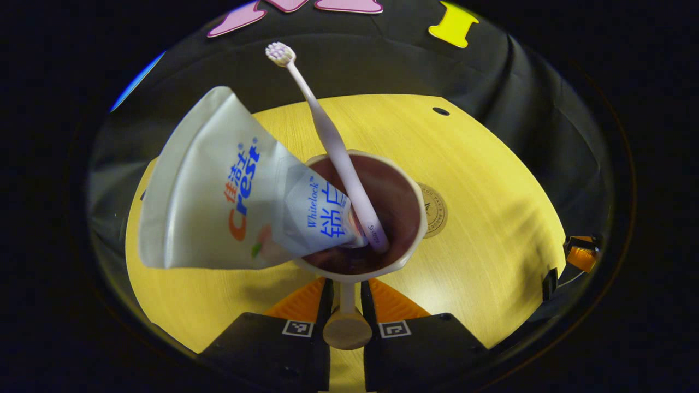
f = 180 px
[request] what is distance of the point at (x=297, y=271) to the camera
Give it in cm.
[reply] 17.7 cm.
[request] Is the point at (x=330, y=102) or the point at (x=434, y=135) the nearer one?
[reply] The point at (x=434, y=135).
[request] Which of the point at (x=329, y=289) and the point at (x=315, y=79) is the camera farther from?
[reply] The point at (x=315, y=79).
[request] Answer this for the image: the point at (x=483, y=268) closer to the camera than the point at (x=377, y=206)?
[reply] No.
[request] The point at (x=315, y=79) from the point at (x=330, y=102), distance? Give it in cm.
[reply] 8.6 cm.
